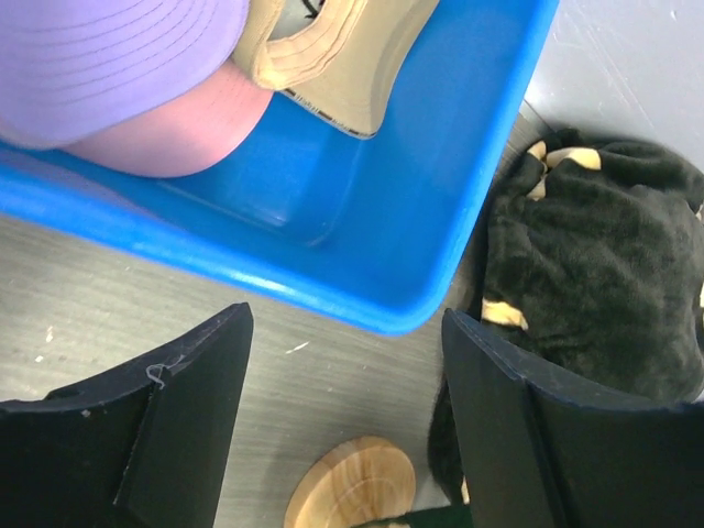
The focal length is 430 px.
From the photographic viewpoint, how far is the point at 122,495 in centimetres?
6.9

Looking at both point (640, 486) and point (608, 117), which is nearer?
point (640, 486)

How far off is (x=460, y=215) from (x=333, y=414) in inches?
9.58

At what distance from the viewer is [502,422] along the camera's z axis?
91 mm

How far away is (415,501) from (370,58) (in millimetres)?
493

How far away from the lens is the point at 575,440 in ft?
0.20

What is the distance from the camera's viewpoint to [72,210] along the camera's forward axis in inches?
6.65

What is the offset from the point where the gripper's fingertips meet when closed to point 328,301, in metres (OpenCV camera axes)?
(-0.011, 0.004, 0.096)

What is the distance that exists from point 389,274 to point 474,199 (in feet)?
0.26

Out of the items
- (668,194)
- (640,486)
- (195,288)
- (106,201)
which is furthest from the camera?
(668,194)

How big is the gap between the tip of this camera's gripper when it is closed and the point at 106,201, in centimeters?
11.3

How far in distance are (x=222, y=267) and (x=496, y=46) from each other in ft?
0.84

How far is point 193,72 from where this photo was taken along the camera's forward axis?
0.21m

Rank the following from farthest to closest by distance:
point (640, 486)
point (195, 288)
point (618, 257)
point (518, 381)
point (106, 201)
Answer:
point (618, 257), point (195, 288), point (106, 201), point (518, 381), point (640, 486)

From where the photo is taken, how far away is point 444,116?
33.0 cm

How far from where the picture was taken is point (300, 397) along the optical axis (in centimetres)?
40.0

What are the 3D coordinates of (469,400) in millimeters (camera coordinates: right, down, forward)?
(31, 36, 115)

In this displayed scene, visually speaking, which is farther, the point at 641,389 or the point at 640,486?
the point at 641,389

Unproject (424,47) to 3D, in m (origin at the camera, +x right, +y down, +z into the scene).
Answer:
(0.063, -0.190, 0.372)

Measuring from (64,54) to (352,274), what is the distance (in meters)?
0.21

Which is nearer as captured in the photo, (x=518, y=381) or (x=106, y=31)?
(x=518, y=381)

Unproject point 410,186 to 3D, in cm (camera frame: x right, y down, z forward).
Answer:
(4.5, -6.1, 33.1)

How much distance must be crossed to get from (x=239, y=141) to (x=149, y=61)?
85mm

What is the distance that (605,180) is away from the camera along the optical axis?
46.0 centimetres

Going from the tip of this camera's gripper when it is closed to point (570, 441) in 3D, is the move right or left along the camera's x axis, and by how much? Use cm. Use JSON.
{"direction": "right", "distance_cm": 3.5}

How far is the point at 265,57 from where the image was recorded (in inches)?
9.50

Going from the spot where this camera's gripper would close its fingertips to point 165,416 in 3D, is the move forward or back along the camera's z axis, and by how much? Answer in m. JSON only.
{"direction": "back", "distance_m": 0.069}
